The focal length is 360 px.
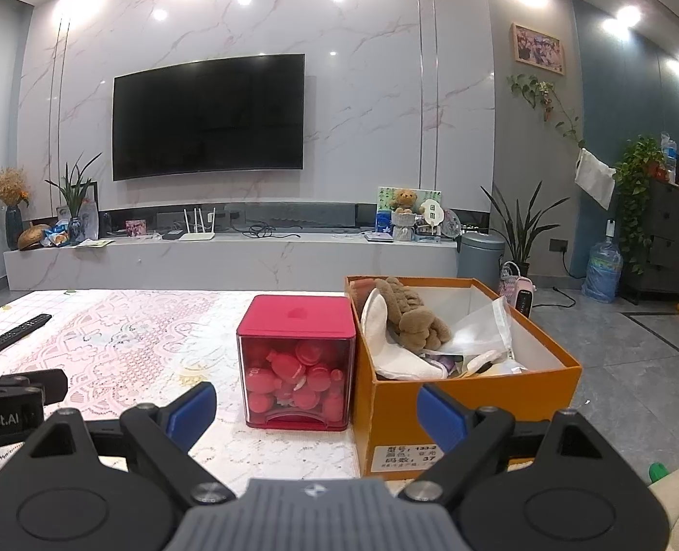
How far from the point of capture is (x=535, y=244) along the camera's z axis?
220.2cm

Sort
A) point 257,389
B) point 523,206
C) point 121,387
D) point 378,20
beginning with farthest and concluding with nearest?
1. point 523,206
2. point 378,20
3. point 121,387
4. point 257,389

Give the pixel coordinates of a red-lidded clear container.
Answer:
[296, 362]

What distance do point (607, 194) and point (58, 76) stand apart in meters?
3.84

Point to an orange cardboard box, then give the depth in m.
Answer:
(493,393), 0.265 m

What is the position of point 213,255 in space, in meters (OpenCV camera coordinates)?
(-0.670, -0.114, 1.858)

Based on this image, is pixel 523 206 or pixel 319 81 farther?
pixel 523 206

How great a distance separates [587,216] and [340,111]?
184.2cm

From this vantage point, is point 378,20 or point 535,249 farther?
point 535,249

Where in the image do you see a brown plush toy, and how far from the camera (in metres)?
(414, 316), 0.435 metres

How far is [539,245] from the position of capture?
220.8cm

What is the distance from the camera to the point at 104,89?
1.73 metres

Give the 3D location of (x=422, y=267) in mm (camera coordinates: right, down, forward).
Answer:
(449, -47, 1937)

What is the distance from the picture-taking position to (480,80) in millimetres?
1884

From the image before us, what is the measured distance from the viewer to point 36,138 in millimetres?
1751

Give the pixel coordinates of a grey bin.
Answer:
(481,261)

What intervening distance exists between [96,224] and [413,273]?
6.488 feet

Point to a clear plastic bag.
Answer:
(489, 329)

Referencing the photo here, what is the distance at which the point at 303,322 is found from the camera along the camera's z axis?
0.35 metres

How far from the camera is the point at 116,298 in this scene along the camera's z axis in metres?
0.71

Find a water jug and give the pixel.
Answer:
[604, 275]

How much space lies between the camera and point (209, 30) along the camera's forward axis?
1.70 m

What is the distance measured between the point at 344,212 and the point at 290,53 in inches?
39.75
